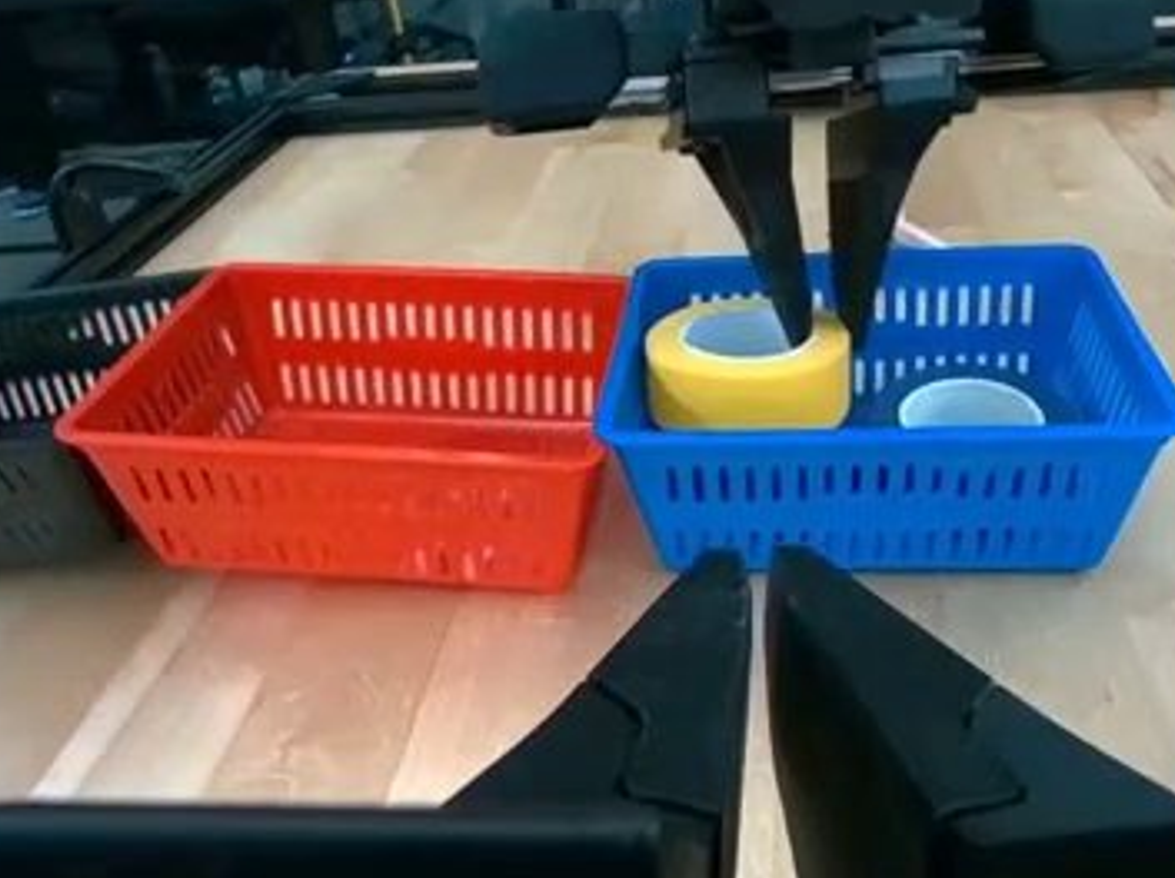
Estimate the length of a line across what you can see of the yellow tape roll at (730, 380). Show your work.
Real size ≈ 5.9 cm
Edge pixels: (650, 364), (847, 364)
Size in pixels = 847 - 650 = 197 px
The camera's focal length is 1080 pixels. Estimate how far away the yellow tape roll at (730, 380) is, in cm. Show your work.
Distance = focal length · real size / size in pixels = 1080 · 5.9 / 197 = 32.3 cm
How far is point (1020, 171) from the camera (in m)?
0.582
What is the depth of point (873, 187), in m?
0.320
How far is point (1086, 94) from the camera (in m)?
0.683
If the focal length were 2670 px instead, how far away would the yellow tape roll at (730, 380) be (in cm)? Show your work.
Distance = focal length · real size / size in pixels = 2670 · 5.9 / 197 = 80.0 cm
